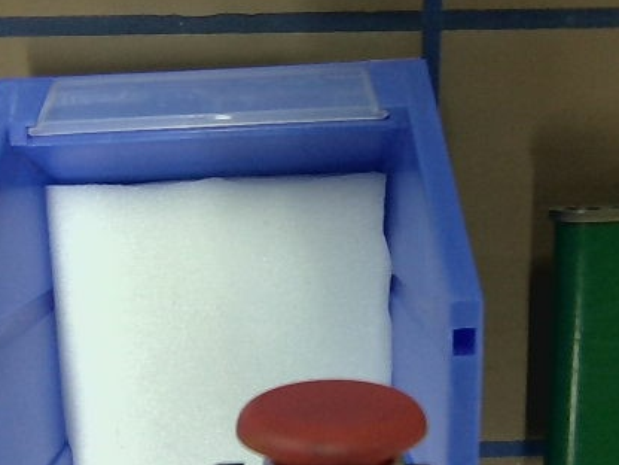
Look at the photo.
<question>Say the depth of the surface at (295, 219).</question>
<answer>34.9 centimeters</answer>
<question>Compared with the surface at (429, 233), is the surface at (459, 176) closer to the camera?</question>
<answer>nope</answer>
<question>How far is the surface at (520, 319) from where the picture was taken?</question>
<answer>39.3 centimeters</answer>
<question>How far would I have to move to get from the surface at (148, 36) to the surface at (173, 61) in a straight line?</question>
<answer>1.8 centimeters</answer>
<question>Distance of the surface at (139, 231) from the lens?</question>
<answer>34.5 centimeters</answer>
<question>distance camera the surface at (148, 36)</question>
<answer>36.3 centimeters</answer>
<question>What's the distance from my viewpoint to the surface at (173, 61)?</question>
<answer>36.6 centimeters</answer>
